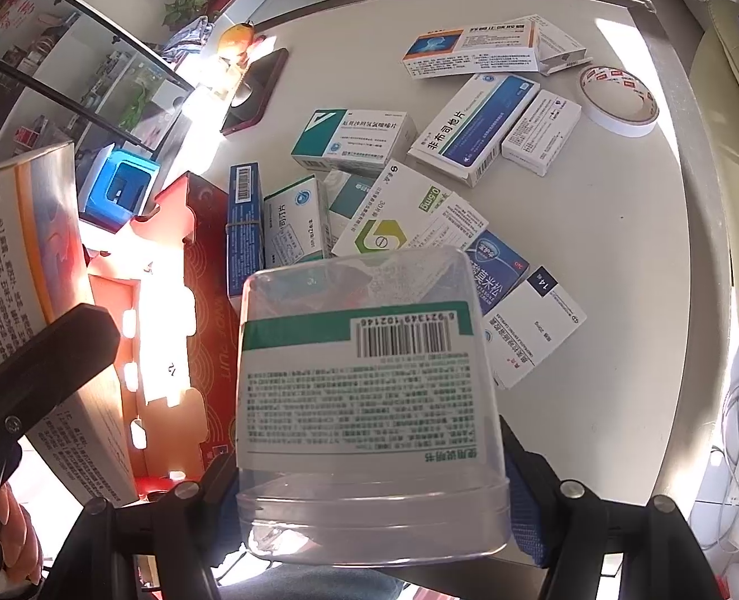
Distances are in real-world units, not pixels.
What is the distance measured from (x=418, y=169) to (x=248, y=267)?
17.8cm

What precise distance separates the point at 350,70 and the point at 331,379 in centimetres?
46.0

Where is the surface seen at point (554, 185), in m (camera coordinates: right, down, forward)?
(0.163, -0.106, 0.266)

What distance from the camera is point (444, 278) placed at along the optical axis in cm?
10.5

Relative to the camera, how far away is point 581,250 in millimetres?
247

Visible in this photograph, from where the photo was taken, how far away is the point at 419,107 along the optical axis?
341 mm

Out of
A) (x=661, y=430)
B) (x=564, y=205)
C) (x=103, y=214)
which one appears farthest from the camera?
(x=103, y=214)

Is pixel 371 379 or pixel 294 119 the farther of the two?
pixel 294 119

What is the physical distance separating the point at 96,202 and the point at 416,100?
1481 millimetres

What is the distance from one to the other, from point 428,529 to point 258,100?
0.569 m

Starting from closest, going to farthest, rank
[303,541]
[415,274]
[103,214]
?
[303,541] → [415,274] → [103,214]

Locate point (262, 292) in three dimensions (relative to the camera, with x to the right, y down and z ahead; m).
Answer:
(-0.036, -0.003, 0.114)

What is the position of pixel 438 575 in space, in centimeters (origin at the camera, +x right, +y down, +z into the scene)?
(6.1, 24.3, 23.1)

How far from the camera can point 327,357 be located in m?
0.101

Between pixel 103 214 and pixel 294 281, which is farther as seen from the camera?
pixel 103 214

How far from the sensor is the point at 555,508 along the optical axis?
0.068 meters

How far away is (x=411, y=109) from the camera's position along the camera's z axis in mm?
345

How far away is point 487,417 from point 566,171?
0.899ft

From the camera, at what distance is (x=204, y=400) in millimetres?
253

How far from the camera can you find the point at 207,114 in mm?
488

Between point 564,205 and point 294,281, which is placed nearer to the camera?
point 294,281

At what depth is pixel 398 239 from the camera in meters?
0.286

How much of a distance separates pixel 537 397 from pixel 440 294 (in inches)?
7.44
